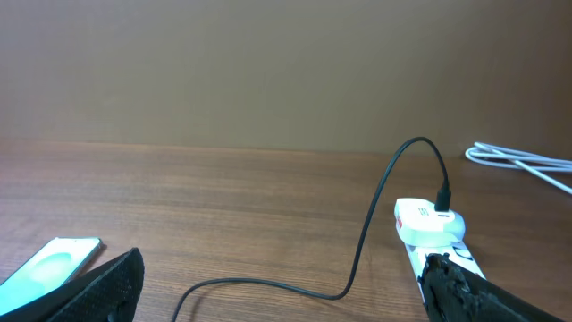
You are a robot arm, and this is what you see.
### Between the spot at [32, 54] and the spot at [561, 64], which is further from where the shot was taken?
the spot at [32, 54]

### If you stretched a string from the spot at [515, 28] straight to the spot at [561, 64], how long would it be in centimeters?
about 11.5 cm

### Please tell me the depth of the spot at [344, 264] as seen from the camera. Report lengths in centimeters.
about 34.4 cm

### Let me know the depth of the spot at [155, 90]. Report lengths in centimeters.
about 62.2 cm

